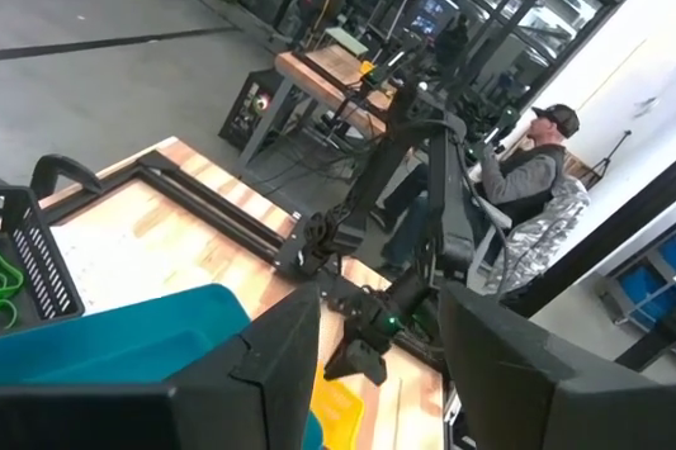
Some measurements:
[request] Must the jaws be moved left so they line up with the blue tray seen at x=131, y=344?
[reply] Yes
[request] Estimate the vertical offset, in the end effector's frame, from the end-effector axis to the blue tray seen at x=131, y=344. (in centimeters)
[reply] About 17.7 centimeters down.
[request] In the approach direction, what's the distance between the fingertips and the blue tray seen at x=131, y=344 in centimeters?
[reply] Approx. 22.1 centimeters.
